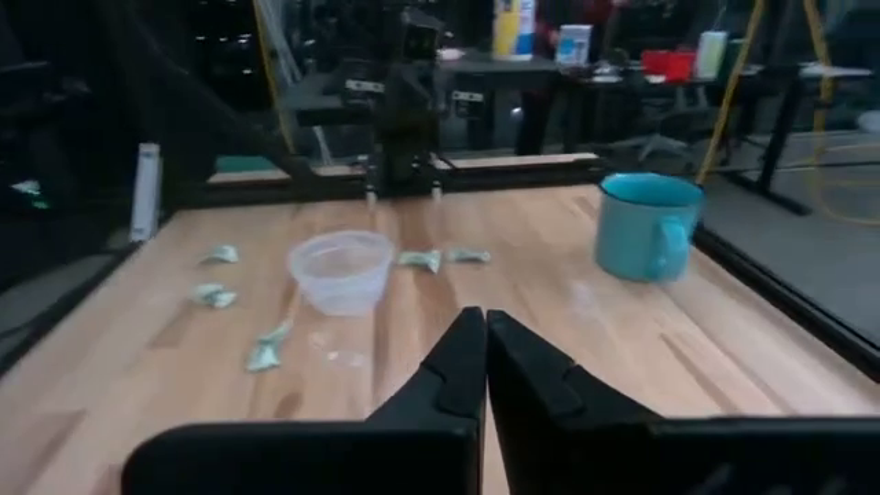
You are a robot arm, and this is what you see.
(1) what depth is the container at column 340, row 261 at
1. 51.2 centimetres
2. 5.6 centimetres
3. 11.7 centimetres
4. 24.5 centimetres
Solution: 1.
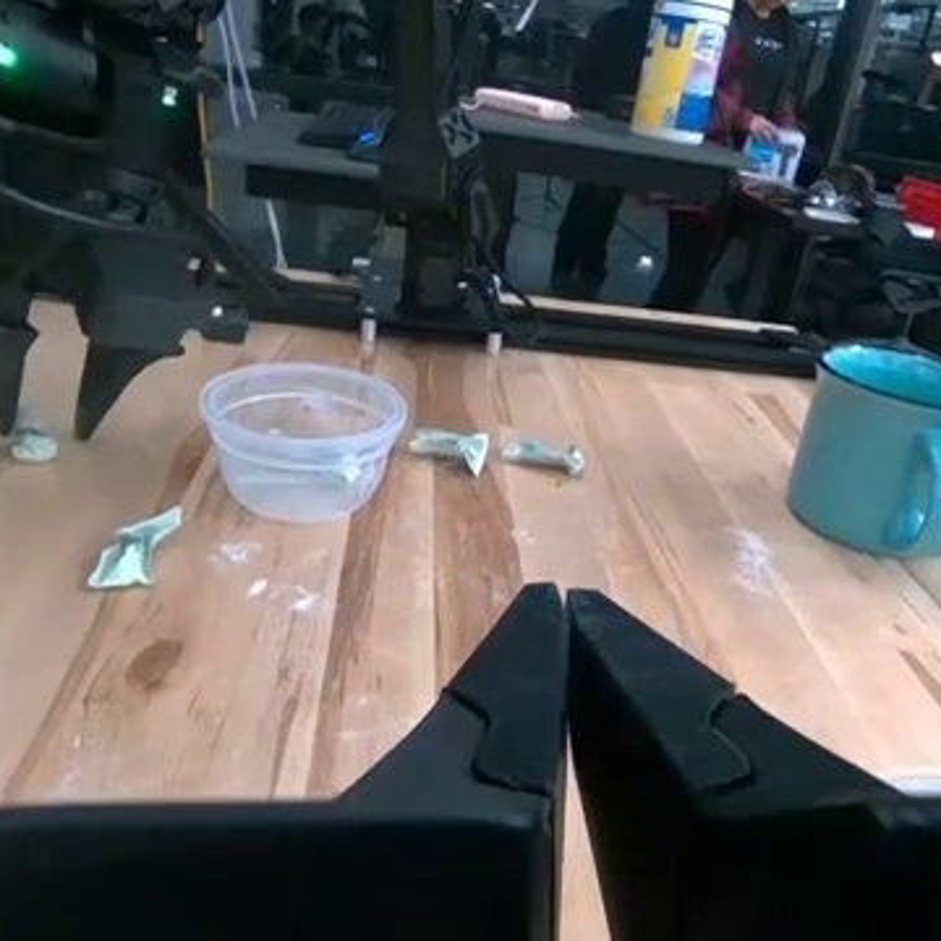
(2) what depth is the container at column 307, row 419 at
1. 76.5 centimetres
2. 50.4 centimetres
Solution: 2.
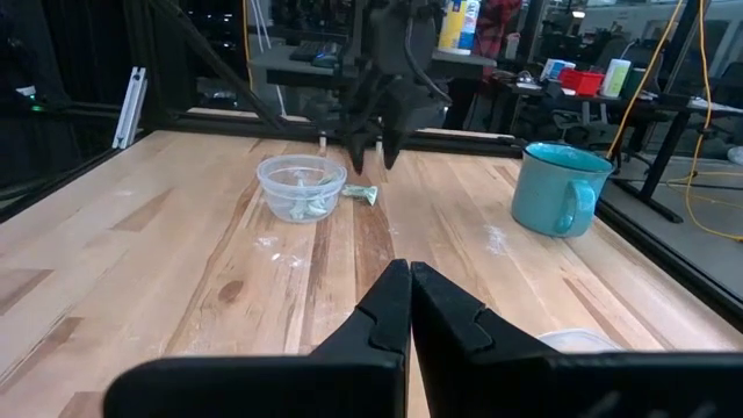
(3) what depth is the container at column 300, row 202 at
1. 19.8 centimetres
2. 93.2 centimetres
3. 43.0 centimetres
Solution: 3.
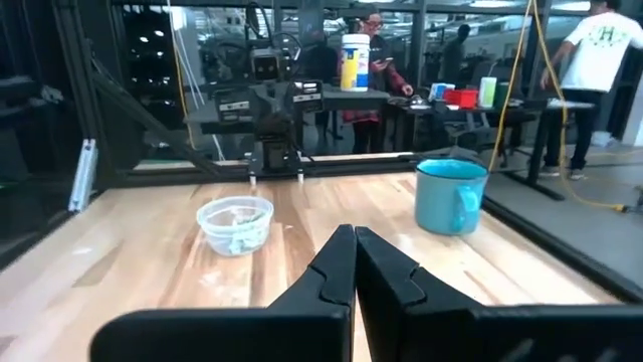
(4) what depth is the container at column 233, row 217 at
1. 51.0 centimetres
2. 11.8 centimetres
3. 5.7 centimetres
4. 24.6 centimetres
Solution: 1.
